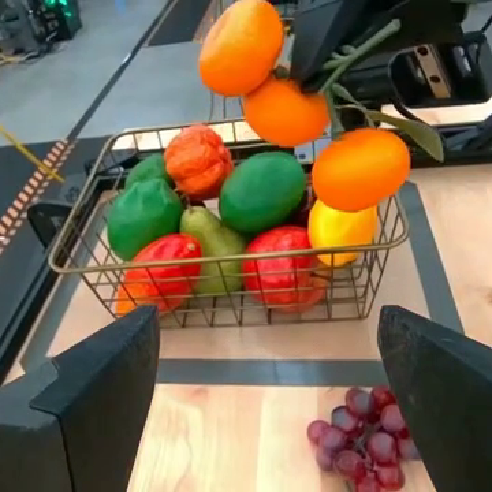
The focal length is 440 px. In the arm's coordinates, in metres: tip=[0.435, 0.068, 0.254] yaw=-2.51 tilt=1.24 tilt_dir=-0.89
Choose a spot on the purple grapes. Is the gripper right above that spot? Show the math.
Purple grapes: pixel (368, 438)
Spot straight below the gripper: below the image
Offset right in the image ≈ 0.052 m
Offset up in the image ≈ 0.081 m
Image right, in the arm's axes = (cos(yaw), sin(yaw)) = (cos(-2.51), sin(-2.51)) = (-0.807, -0.590)
Image up, in the arm's axes = (-sin(yaw), cos(yaw)) = (0.590, -0.807)
Move = offset right × image right + offset up × image up = 0.052 × (-0.807, -0.590) + 0.081 × (0.590, -0.807) = (0.006, -0.096) m
New position = tip + move = (0.435, 0.068) + (0.006, -0.096) = (0.441, -0.028) m
Length of the move = √(0.006² + (-0.096)²) = 0.096 m
Lined up (within 0.02 m)? 0.096 ≥ 0.02, so no
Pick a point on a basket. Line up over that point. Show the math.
Basket: pixel (238, 317)
Spot straight below the gripper: below the image
Offset right in the image ≈ -0.038 m
Offset up in the image ≈ 0.220 m
Image right, in the arm's axes = (cos(yaw), sin(yaw)) = (cos(-2.51), sin(-2.51)) = (-0.807, -0.590)
Image up, in the arm's axes = (-sin(yaw), cos(yaw)) = (0.590, -0.807)
Move = offset right × image right + offset up × image up = -0.038 × (-0.807, -0.590) + 0.220 × (0.590, -0.807) = (0.160, -0.155) m
New position = tip + move = (0.435, 0.068) + (0.160, -0.155) = (0.595, -0.087) m
Length of the move = √(0.160² + (-0.155)²) = 0.223 m
Lined up before moving (within 0.02 m)? 0.223 ≥ 0.02, so no
